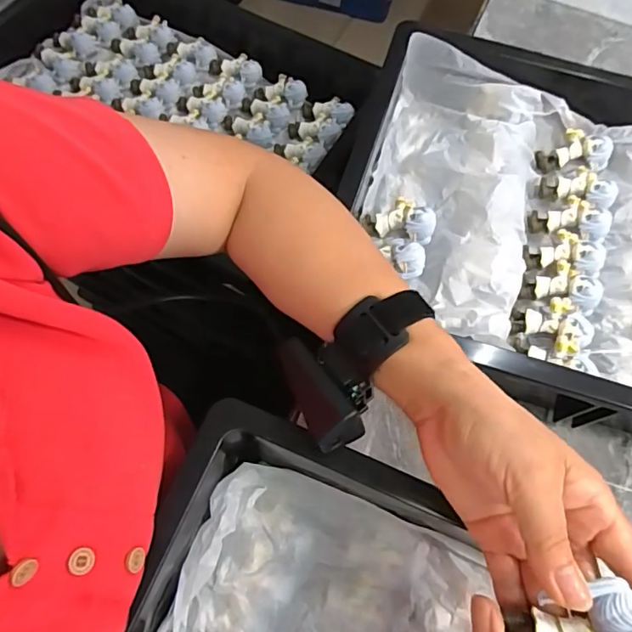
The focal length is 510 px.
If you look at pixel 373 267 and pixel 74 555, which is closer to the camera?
pixel 74 555

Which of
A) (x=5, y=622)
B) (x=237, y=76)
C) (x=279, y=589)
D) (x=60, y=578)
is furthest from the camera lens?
(x=237, y=76)

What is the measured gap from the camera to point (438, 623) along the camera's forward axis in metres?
0.327

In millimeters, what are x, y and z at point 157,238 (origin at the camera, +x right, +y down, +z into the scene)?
(-86, -42, 280)

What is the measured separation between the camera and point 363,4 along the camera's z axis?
177.1 centimetres

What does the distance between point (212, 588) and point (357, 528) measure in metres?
0.099

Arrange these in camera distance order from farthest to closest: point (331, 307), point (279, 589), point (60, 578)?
point (279, 589), point (331, 307), point (60, 578)

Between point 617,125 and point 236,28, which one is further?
point 236,28

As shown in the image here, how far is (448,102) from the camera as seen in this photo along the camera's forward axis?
46.9 centimetres

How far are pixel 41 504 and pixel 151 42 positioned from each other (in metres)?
0.622

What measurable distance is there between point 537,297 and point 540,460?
0.213 m

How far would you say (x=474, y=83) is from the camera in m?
0.452

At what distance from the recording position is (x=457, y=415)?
24.2 centimetres

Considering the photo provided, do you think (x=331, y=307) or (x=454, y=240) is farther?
(x=454, y=240)

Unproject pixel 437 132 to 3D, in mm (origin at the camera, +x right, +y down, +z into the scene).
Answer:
(110, -167, 467)

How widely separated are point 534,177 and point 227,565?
1.302 feet

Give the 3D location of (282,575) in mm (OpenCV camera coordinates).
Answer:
(-21, 165, 327)

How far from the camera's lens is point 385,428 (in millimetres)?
398

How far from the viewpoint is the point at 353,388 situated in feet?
0.960

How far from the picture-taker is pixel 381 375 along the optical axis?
284mm

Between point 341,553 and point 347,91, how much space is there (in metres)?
0.497

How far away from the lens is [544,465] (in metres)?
0.217

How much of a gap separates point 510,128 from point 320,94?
10.48 inches
